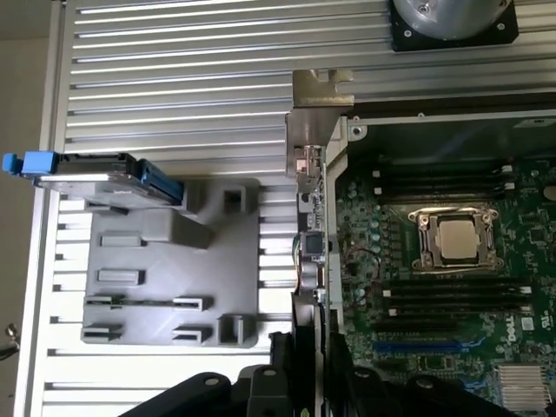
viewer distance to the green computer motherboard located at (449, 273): 38.6 cm
